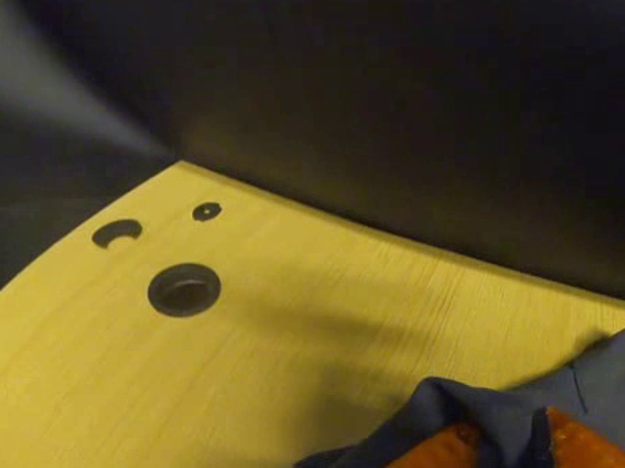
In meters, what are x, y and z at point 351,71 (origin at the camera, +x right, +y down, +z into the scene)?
(0.014, -0.092, 0.208)

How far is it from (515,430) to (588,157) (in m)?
0.15

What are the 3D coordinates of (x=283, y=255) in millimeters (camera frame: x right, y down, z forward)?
(-21, 17, 318)

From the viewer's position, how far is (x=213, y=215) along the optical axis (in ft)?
1.16

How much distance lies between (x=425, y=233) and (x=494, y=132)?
0.11 meters

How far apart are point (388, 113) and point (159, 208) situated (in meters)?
0.24

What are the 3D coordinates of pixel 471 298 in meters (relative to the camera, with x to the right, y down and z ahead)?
(0.103, 0.050, 0.271)

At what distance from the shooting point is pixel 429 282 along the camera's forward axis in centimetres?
28.6

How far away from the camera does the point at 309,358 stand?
257 millimetres

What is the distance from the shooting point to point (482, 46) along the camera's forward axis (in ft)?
0.52

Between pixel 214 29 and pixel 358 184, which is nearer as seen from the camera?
pixel 214 29

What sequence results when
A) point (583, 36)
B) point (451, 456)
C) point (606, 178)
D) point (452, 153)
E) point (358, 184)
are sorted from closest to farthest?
point (451, 456) → point (583, 36) → point (606, 178) → point (452, 153) → point (358, 184)

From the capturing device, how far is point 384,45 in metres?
0.19

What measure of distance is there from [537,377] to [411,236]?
0.14 metres

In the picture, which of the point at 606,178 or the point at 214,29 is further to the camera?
the point at 214,29

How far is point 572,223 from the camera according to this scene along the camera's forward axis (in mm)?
210

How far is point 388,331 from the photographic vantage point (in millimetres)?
264

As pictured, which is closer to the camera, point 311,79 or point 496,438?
point 496,438

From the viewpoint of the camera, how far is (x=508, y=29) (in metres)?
0.15

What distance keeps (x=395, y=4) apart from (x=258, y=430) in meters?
0.25

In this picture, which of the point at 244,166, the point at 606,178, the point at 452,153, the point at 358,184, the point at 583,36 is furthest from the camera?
the point at 244,166

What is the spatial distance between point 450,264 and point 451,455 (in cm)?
20.5

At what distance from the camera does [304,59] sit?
8.60 inches
